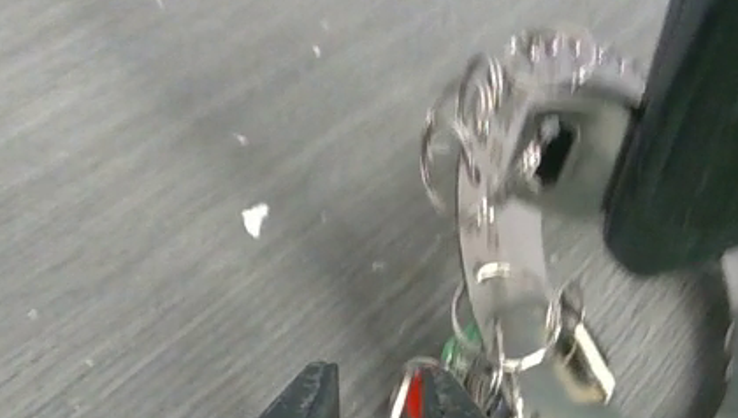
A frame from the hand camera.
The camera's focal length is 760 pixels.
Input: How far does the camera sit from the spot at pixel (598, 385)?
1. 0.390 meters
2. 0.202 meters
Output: 2
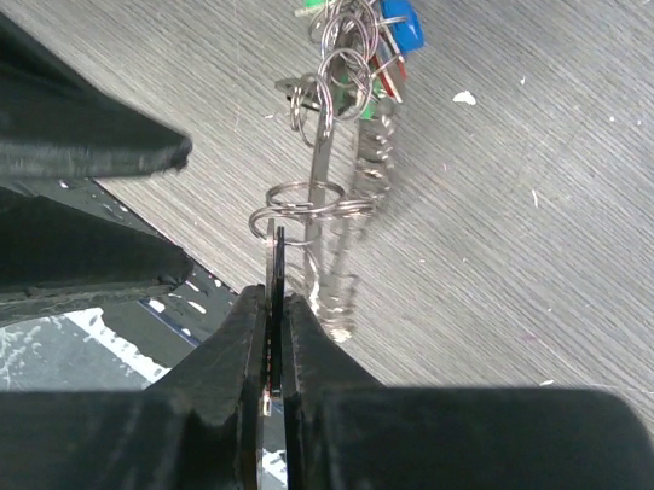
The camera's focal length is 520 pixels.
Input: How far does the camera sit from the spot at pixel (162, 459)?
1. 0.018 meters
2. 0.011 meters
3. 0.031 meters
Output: 3
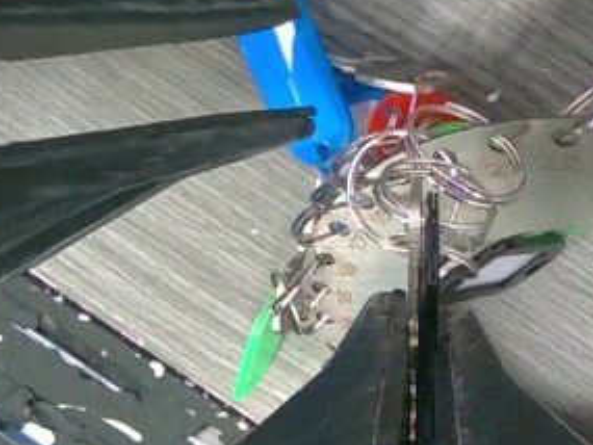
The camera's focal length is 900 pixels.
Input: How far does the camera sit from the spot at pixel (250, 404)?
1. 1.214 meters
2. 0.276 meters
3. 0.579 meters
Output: 2
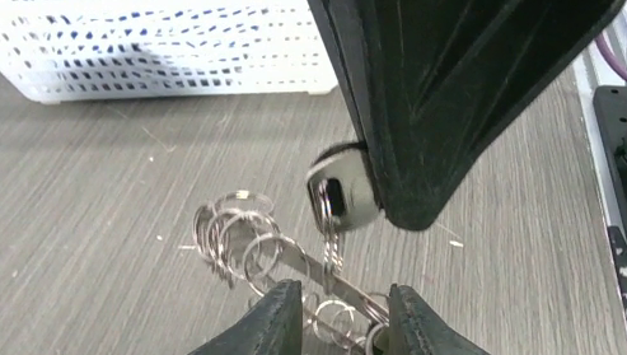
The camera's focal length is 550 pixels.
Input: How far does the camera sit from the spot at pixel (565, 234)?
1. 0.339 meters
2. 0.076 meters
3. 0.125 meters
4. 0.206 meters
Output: 1
